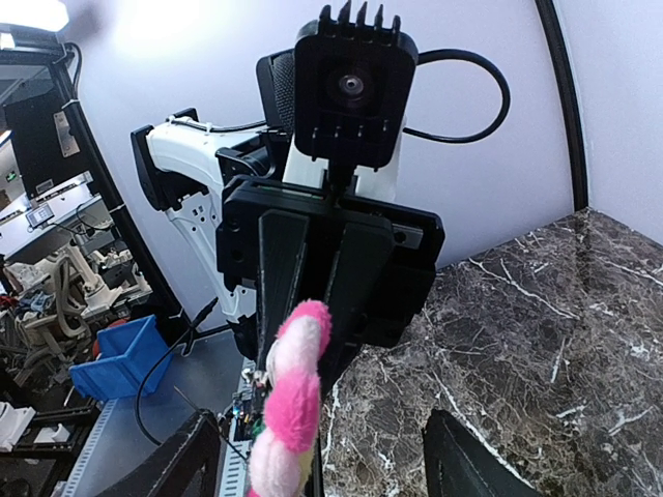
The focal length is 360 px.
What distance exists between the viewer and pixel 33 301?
2.052m

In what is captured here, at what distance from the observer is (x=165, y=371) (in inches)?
28.17

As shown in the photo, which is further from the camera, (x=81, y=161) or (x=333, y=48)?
(x=81, y=161)

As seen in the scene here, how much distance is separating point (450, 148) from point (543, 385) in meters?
0.484

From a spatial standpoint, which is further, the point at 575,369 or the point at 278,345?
the point at 575,369

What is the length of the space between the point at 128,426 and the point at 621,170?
114.3 centimetres

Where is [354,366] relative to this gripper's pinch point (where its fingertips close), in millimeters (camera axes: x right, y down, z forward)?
(53, 138, 461)

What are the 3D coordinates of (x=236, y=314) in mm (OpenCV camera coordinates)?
(-124, 95, 502)

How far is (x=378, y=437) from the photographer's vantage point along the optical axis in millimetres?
416

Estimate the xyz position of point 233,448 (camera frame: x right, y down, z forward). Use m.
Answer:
(-0.134, 0.302, 0.468)

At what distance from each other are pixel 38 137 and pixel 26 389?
298.8 centimetres

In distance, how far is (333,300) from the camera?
122mm

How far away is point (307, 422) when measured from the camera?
62 millimetres

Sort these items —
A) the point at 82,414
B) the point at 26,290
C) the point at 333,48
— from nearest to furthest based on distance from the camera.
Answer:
the point at 333,48, the point at 82,414, the point at 26,290

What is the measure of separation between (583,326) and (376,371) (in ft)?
1.089

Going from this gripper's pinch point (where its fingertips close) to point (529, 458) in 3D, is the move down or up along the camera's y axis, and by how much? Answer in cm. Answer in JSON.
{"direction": "down", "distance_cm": 18.2}

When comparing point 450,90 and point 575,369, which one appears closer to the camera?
point 575,369

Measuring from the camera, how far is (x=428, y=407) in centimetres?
43.0

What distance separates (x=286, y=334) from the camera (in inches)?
3.15

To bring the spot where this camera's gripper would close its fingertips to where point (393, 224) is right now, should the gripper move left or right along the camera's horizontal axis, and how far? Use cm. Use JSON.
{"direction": "right", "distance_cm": 3.1}

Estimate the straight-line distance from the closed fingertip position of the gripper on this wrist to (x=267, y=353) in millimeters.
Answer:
29

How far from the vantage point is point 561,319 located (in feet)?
1.495

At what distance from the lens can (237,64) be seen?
1.924 feet

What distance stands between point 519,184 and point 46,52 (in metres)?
1.036

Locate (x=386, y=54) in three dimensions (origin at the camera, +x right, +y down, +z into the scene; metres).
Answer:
(0.019, -0.056, 0.090)

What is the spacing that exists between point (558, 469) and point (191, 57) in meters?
0.839

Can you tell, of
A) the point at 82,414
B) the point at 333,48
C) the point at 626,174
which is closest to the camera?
the point at 333,48
